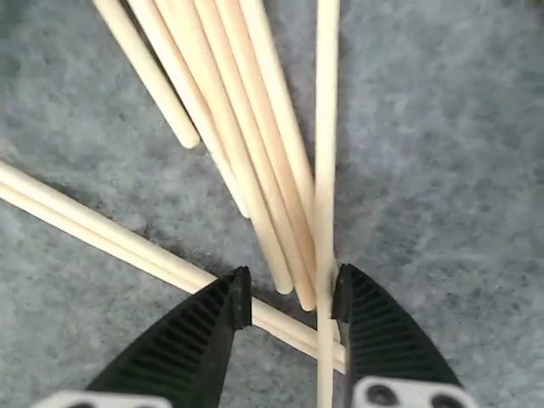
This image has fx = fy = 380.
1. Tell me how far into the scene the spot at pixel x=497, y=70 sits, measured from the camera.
The depth is 0.109 m.
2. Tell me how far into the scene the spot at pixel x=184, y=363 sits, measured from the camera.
The depth is 0.085 m.
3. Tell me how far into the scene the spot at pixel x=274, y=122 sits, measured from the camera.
The depth is 0.110 m.
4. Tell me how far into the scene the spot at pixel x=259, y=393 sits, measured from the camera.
The depth is 0.162 m.
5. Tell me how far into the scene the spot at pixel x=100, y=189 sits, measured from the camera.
The depth is 0.124 m.
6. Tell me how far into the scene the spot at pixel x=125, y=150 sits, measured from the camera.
The depth is 0.119 m.
